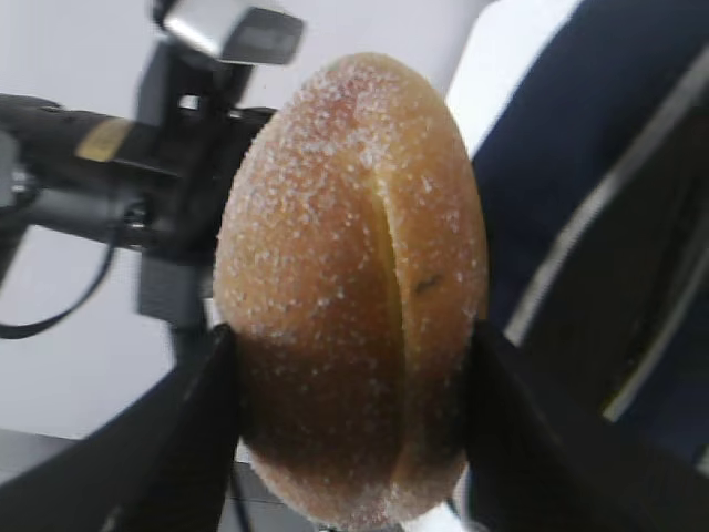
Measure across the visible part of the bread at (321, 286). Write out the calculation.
Physical span ≈ 5.5 cm
Edge pixels: (215, 273), (480, 307)
Span in pixels = √((480 - 215)² + (307 - 273)²) = 267 px
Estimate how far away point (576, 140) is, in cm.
18.8
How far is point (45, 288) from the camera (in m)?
0.748
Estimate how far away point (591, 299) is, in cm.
20.4
